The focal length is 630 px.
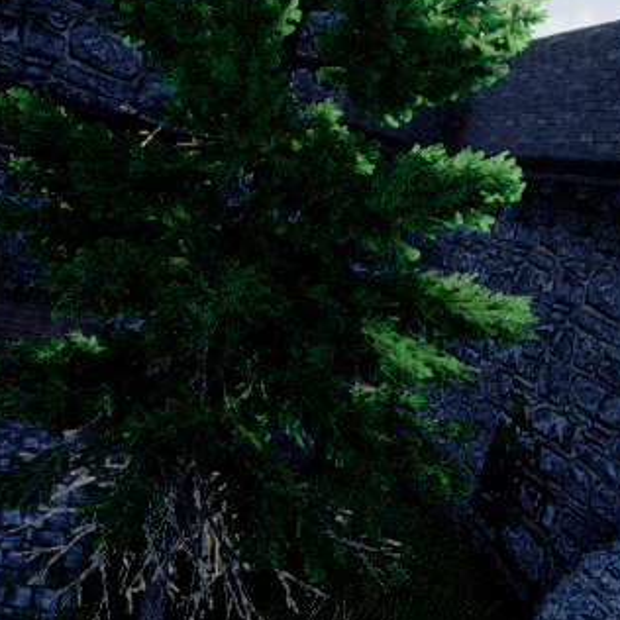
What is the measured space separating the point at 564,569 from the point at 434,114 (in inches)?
432

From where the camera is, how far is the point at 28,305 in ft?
60.8

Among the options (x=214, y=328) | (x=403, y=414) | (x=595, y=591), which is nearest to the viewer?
(x=214, y=328)

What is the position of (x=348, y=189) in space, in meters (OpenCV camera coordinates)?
(0.26, -0.83, 4.34)

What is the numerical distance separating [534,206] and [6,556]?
11590mm

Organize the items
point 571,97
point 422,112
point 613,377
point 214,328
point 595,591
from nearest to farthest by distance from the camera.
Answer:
point 214,328, point 595,591, point 613,377, point 571,97, point 422,112

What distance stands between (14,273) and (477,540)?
50.6 ft

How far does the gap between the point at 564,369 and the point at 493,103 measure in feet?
21.8

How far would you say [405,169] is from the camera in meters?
3.81

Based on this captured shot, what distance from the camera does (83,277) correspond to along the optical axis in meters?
3.27

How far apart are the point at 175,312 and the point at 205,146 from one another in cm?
171

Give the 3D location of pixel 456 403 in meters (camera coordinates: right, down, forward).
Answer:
(3.41, 2.19, 14.67)

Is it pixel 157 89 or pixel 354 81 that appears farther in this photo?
pixel 157 89

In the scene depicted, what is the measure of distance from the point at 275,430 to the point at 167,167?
996 centimetres

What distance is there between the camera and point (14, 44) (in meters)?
11.1

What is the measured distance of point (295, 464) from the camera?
1408 centimetres

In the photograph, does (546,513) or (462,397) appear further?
(462,397)

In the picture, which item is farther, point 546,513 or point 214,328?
point 546,513

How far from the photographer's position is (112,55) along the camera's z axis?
456 inches

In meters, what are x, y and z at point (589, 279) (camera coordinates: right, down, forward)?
(5.13, -0.54, 11.59)

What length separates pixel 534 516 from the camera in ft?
38.4

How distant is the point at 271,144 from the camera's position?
3.85 meters

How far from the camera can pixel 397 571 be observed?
5.13 metres
